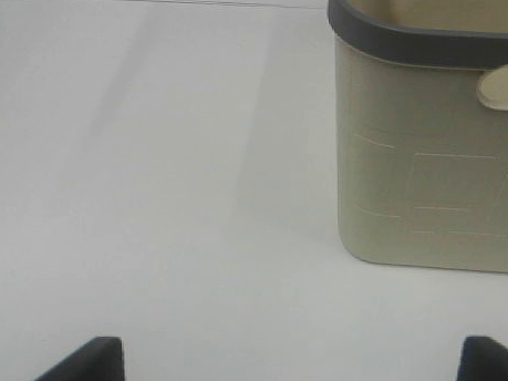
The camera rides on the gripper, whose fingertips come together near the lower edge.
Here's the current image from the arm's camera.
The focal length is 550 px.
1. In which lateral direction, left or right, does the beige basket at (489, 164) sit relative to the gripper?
right
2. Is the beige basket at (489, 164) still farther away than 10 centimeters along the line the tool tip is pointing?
yep
